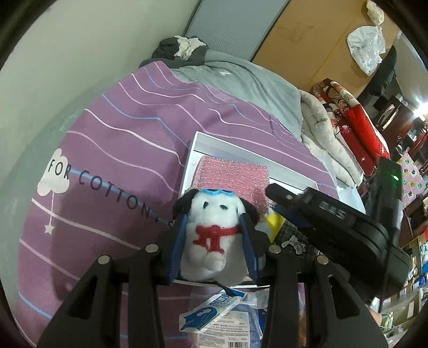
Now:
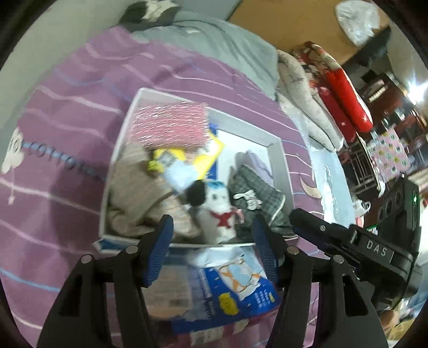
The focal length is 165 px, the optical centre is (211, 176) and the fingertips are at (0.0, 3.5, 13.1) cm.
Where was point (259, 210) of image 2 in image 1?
[305, 253]
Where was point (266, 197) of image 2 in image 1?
[306, 240]
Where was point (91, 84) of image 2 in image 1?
[144, 120]
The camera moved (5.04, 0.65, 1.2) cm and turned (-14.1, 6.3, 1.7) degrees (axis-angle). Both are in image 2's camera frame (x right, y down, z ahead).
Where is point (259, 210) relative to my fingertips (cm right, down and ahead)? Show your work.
Same point in image 1: (305, 253)
Lens distortion: too large to triangulate
Depth by eye ≈ 19.6 cm
Right of the camera ≈ 6.0 cm
Down from the camera ≈ 4.3 cm
From the fingertips = (right, down, depth) - fingertips = (6.0, 4.3, 19.6) - (0.0, 3.5, 13.1) = (6.0, 0.8, 6.5) cm
Would the fingertips close on that exact spot? no
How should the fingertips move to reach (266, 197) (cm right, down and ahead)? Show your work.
Same point in image 1: (306, 240)
Lens distortion: too large to triangulate
Depth by eye ≈ 20.3 cm
Right of the camera ≈ 7.0 cm
Down from the camera ≈ 2.8 cm
From the fingertips = (right, down, depth) - fingertips = (7.0, 2.8, 20.3) - (0.0, 3.5, 13.1) = (7.0, -0.7, 7.2) cm
Would the fingertips close on that exact spot? no
